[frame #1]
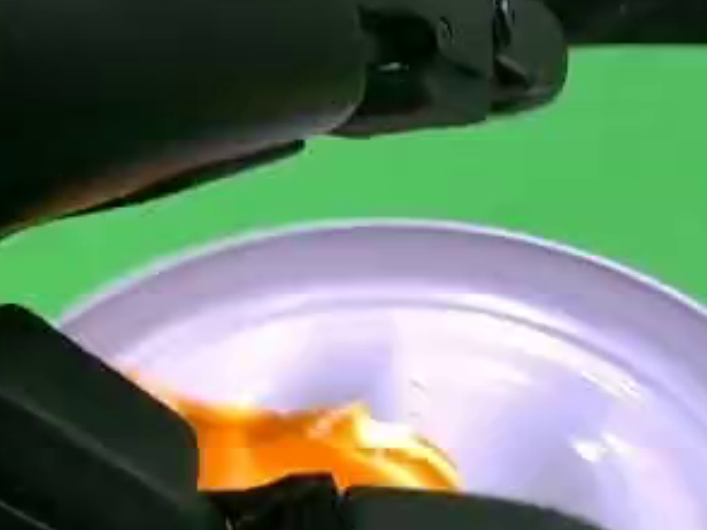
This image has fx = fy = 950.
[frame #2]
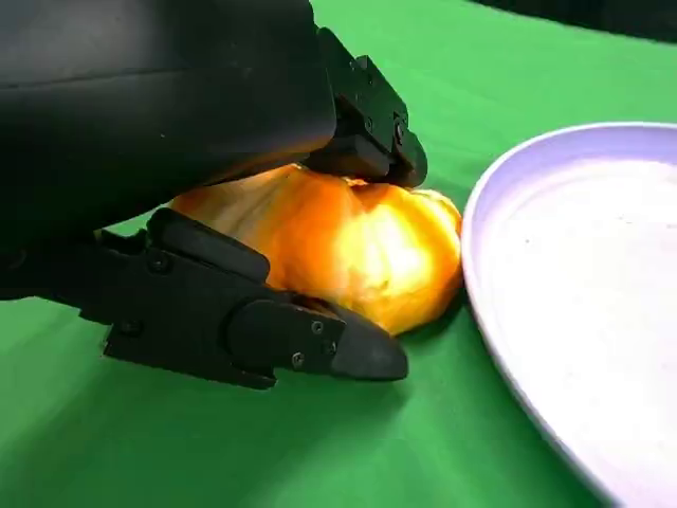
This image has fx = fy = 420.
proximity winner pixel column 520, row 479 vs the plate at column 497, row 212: pixel column 520, row 479
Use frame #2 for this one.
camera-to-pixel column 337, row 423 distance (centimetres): 11.7
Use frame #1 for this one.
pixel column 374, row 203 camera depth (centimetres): 36.6
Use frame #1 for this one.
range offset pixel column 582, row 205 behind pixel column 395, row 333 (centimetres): 8.8
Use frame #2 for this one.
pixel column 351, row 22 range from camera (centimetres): 38.6
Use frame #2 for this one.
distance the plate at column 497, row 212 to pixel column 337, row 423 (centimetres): 10.7
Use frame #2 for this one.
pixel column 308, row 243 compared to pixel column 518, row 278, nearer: pixel column 308, row 243
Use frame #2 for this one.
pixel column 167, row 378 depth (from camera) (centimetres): 12.6
